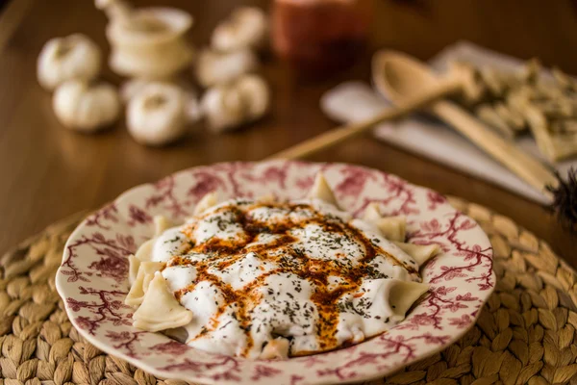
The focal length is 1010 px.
Give me the depth of the wooden spoon at pixel (368, 124). In centimeters, please. A rough figure will do.
Answer:
86
Give me the depth of the white cloth napkin at pixel (438, 132). In centimeters, please. A rough figure will do.
Answer:
89
Give me the depth of the food on plate at pixel (275, 274). In centimeters, please. A rough figure will do.
Answer:
62
Give me the depth of the spoon bowl at pixel (401, 76). In centimeters, please. A rough figure will do.
Answer:
94
Give me the depth of the spot at (11, 293). In centimeters, please. A rough figure will do.
Answer:
70
Give me the depth of the spot at (359, 266). In centimeters, please. A rough figure will do.
Answer:
63
From the camera's point of view, is the spot at (379, 256) more than 31 centimetres away? Return a boolean.
Answer:
true
